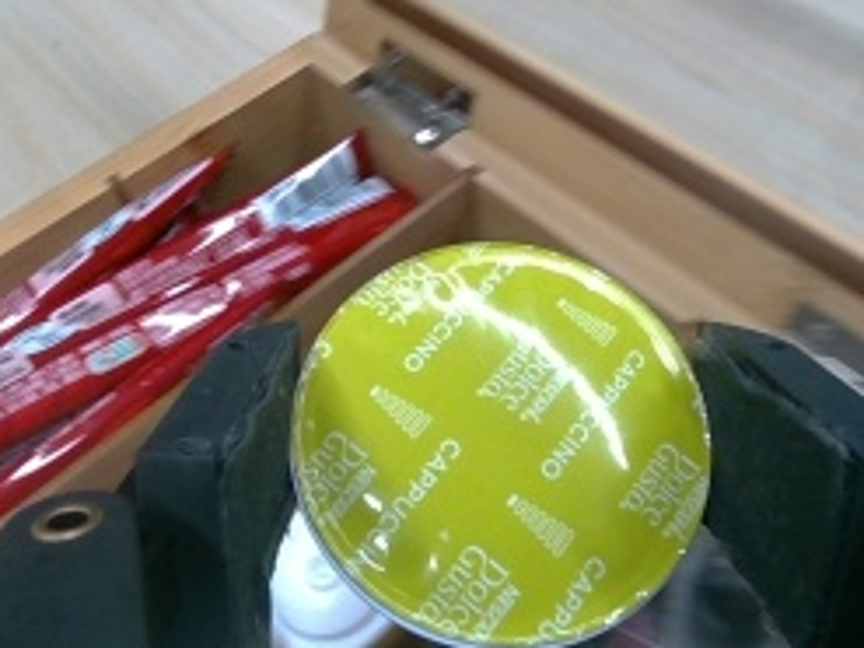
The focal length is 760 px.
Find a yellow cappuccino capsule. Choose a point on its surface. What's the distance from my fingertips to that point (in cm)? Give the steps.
Where the fingertips would meet: at (488, 369), depth ≈ 11.2 cm
Yellow cappuccino capsule: at (498, 425), depth ≈ 7.9 cm
Forward = object depth - fingertip depth = 7.9 - 11.2 = -3.3 cm
Right of the fingertips ≈ -0.2 cm
Down from the fingertips ≈ 0.4 cm
Total distance = sqrt(forward^2 + right^2 + down^2) = sqrt((-3.3)^2 + (-0.2)^2 + 0.4^2) = 3.3 cm
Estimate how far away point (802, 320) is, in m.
0.163
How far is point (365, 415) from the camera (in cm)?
8.1
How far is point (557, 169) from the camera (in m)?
0.193
